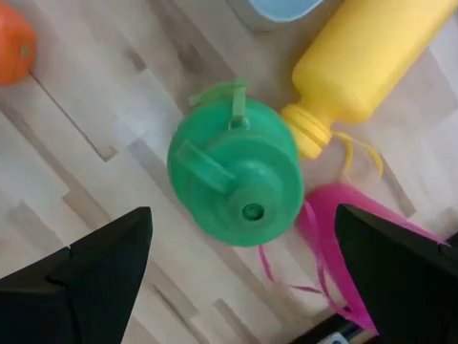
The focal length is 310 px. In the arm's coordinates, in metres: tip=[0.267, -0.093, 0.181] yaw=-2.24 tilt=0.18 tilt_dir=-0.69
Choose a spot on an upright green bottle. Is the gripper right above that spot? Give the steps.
Upright green bottle: at (233, 177)
Spot straight below the gripper: (252, 223)
Offset right in the picture ≈ -0.007 m
Offset up in the picture ≈ 0.016 m
Picture right, in the arm's axes = (cos(yaw), sin(yaw)) = (cos(-2.24), sin(-2.24)) = (-0.620, -0.784)
Picture up, in the arm's axes = (-sin(yaw), cos(yaw)) = (0.784, -0.620)
Move = offset right · picture right + offset up · picture up = -0.007 · (-0.620, -0.784) + 0.016 · (0.784, -0.620) = (0.017, -0.004) m
Target = tip + move = (0.267, -0.093) + (0.017, -0.004) = (0.284, -0.097) m
Distance to move = √(0.017² + (-0.004)²) = 0.017 m
Lined up (within 0.02 m)? 0.017 < 0.02, so yes
